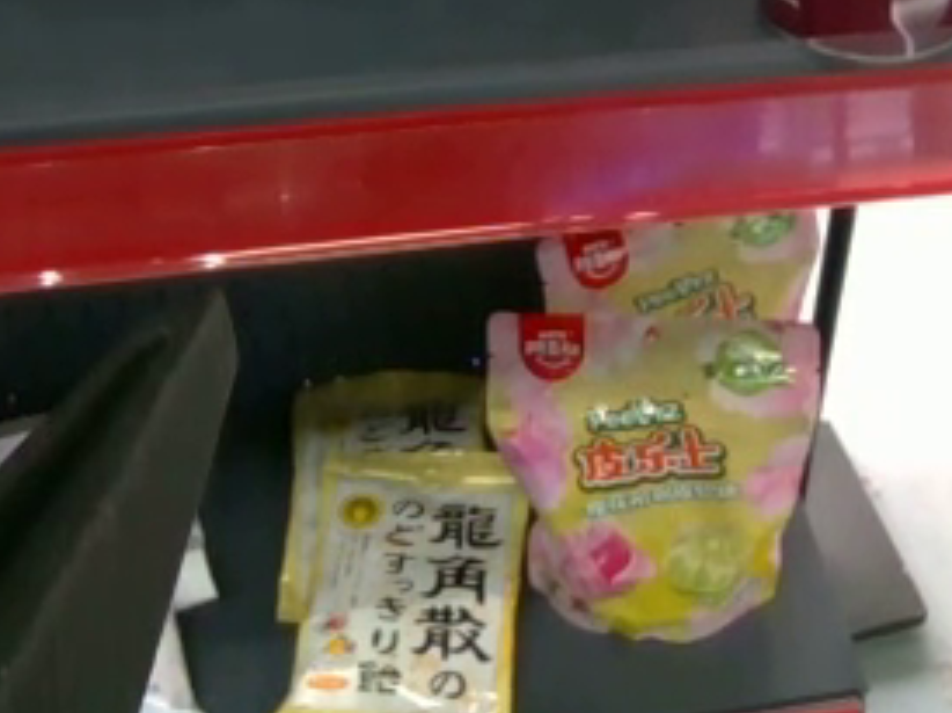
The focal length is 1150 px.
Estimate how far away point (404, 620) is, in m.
0.69
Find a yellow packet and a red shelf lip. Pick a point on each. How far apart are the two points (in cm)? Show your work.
Yellow packet: at (408, 634), depth ~ 68.2 cm
Red shelf lip: at (67, 213), depth ~ 33.3 cm
Offset in the image plane ~ 21.0 cm
Depth offset = 68.2 - 33.3 = 34.9 cm
Total distance = sqrt(offset in the image plane**2 + depth offset**2) = sqrt(21.0**2 + 34.9**2) = 40.7 cm
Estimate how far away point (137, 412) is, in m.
0.10
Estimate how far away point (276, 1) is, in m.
0.38
